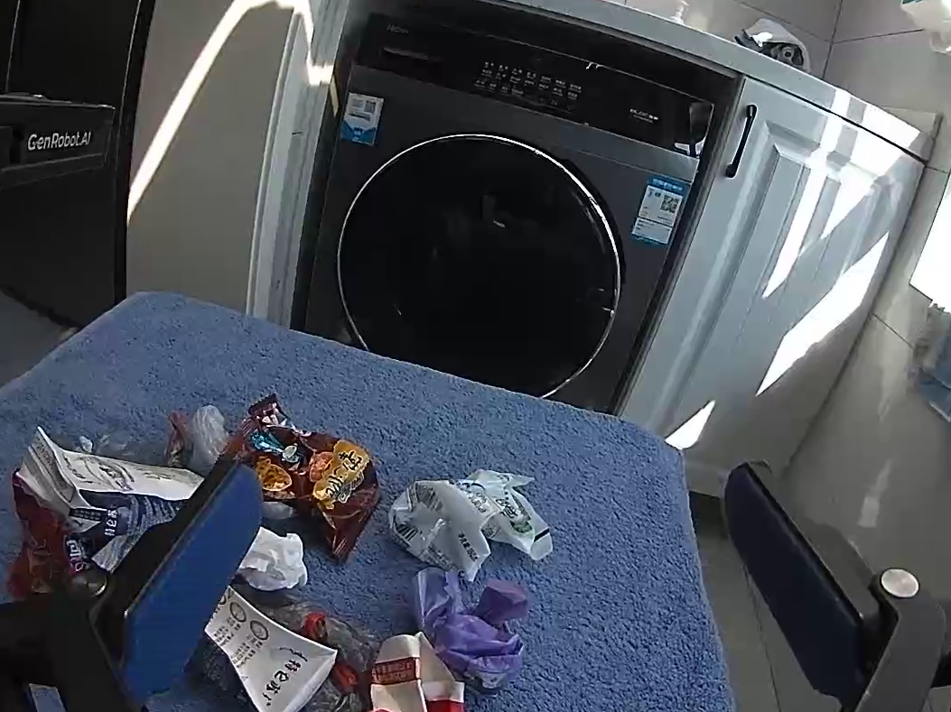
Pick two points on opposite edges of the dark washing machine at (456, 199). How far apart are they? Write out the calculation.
True span: about 59.1 cm
Endpoints: (330, 167), (670, 255)
Span in pixels = sqrt((670 - 330)^2 + (255 - 167)^2) = 351 px
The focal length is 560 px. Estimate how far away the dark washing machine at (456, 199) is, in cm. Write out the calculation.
Distance = focal length * true span / span in pixels = 560 * 59.1 / 351 = 94.3 cm
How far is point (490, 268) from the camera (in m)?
0.908
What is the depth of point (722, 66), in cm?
77.9
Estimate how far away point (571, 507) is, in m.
0.423
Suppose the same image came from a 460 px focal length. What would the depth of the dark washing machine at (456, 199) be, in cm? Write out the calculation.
Distance = focal length * true span / span in pixels = 460 * 59.1 / 351 = 77.5 cm
